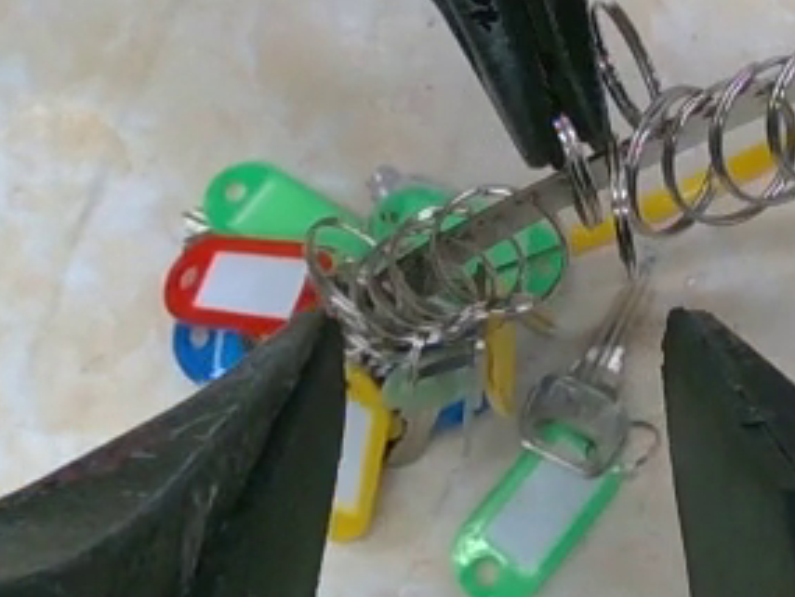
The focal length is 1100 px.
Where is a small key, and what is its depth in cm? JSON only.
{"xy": [578, 400], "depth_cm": 26.1}
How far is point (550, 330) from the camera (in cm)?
26.8
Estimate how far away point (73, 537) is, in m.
0.07
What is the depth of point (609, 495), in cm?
25.6
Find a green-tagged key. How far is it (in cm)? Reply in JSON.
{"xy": [542, 506], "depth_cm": 25.3}
